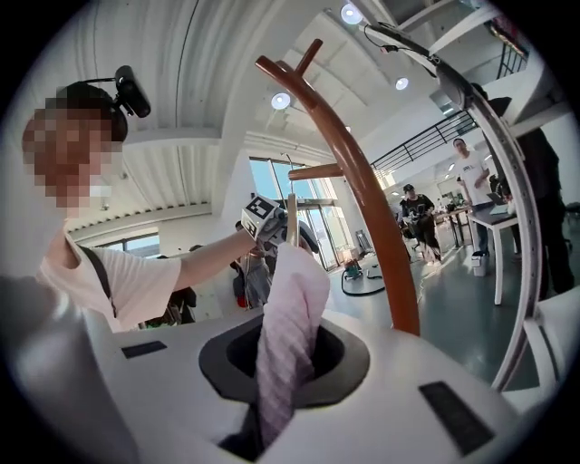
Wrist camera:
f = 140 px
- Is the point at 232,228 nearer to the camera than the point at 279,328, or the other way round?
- The point at 279,328.
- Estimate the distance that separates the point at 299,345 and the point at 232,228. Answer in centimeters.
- 315.9 cm.
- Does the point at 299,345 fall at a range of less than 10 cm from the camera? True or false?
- True.
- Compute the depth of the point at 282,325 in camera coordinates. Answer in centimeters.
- 6.9 cm.
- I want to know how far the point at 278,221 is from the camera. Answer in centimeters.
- 32.7 cm.
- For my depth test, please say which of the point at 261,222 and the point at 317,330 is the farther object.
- The point at 261,222.
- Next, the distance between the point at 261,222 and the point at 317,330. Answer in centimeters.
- 25.6 cm.
